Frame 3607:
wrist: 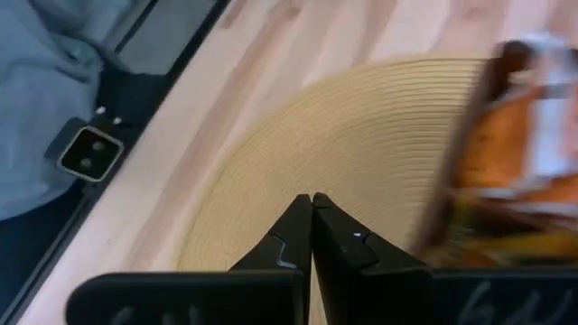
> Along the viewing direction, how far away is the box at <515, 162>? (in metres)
0.128 m
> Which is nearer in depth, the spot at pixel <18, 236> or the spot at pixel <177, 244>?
the spot at pixel <177, 244>
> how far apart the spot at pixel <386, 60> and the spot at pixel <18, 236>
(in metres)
0.398 m
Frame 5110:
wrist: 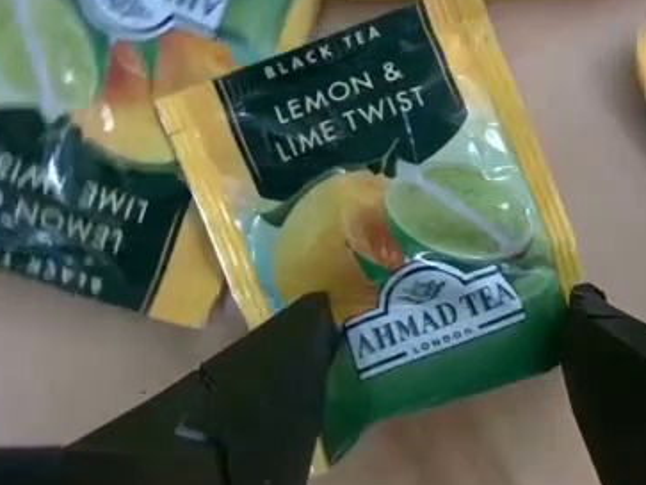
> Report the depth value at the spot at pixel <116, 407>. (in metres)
0.107 m
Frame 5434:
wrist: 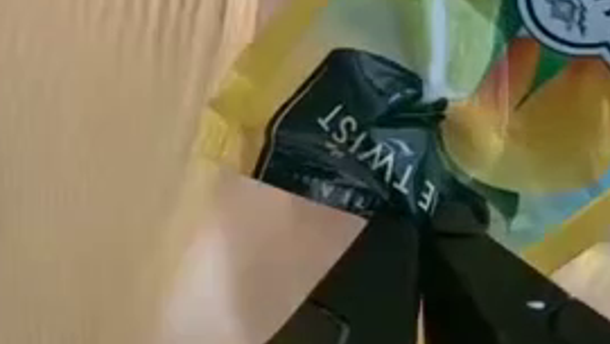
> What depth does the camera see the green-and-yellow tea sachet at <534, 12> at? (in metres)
0.100 m
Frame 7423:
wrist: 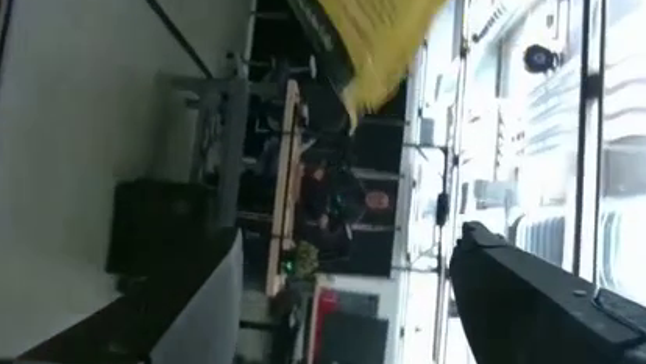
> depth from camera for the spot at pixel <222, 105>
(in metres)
3.421 m
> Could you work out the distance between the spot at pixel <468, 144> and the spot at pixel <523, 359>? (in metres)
4.477 m
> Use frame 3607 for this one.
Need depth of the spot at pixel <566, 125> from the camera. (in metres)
0.112 m
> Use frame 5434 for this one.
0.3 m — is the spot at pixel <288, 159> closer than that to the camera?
yes
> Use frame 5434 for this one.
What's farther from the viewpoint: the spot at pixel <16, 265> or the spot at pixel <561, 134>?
the spot at pixel <16, 265>
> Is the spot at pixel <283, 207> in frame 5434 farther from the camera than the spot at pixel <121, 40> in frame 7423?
no
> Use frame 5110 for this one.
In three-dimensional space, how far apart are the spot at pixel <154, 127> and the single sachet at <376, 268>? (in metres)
0.046 m
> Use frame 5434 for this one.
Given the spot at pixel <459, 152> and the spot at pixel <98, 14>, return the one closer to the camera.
the spot at pixel <459, 152>
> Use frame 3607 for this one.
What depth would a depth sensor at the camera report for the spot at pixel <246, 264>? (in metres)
0.060 m
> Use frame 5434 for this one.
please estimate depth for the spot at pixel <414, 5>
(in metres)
0.103 m
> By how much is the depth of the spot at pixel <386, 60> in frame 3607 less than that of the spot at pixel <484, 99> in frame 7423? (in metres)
4.172 m
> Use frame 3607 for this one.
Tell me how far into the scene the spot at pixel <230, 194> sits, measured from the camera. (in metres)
0.240 m
